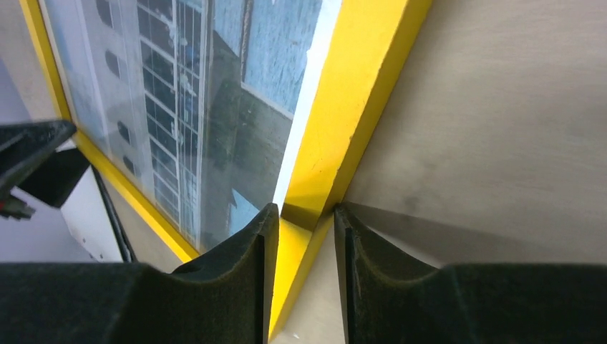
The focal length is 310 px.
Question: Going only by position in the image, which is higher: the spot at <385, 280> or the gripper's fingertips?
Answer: the gripper's fingertips

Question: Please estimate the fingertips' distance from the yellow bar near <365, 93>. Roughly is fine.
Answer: 0.07 m

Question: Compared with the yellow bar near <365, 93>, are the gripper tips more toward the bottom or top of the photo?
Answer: bottom

